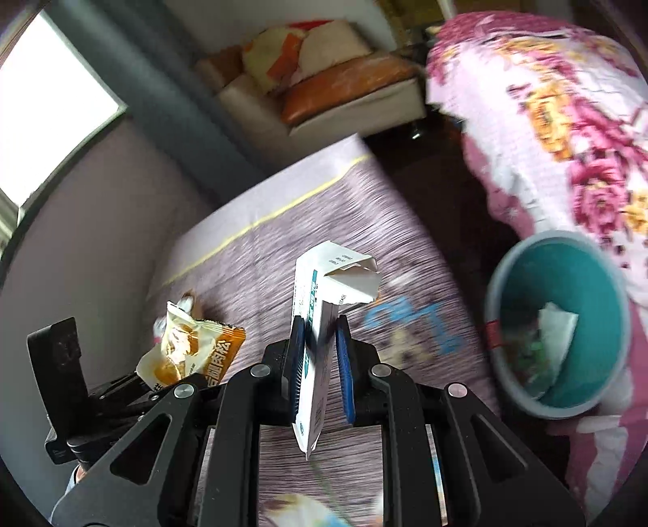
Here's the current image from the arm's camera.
Measured in 3D, the distance from the point at (417,290) to the point at (408,437) is 20.0 centimeters.
Measured in 3D, the distance from the point at (306,445) to the point at (143,283) is 66.7 centimeters.
Measured in 3D, the distance from the point at (502,175) to the point at (325,257) is 53.2 centimeters.
